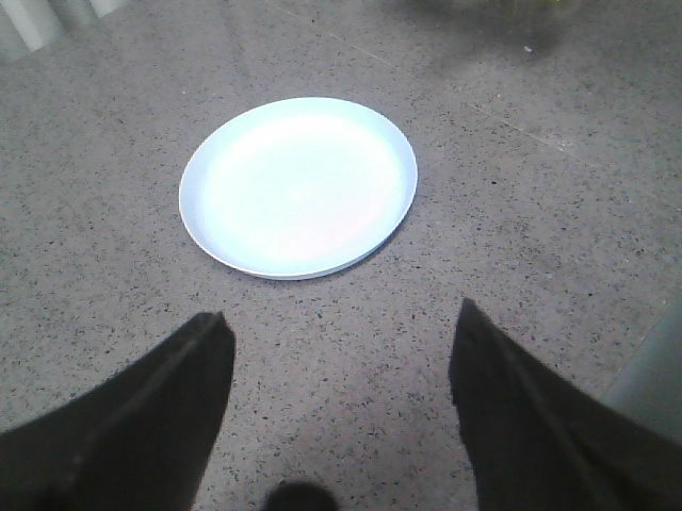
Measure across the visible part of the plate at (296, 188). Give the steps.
Physical size ≈ 18.0 cm
Edge pixels: (180, 188), (415, 188)
Size in pixels = 415 − 180 = 235 px
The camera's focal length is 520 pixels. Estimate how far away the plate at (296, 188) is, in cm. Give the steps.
Distance = focal length × physical size / size in pixels = 520 × 18.0 / 235 = 39.8 cm
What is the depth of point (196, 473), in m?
0.10
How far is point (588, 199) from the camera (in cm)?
38.4
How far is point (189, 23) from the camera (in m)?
0.59
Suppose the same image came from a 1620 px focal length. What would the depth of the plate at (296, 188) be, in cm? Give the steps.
Distance = focal length × physical size / size in pixels = 1620 × 18.0 / 235 = 124.1 cm
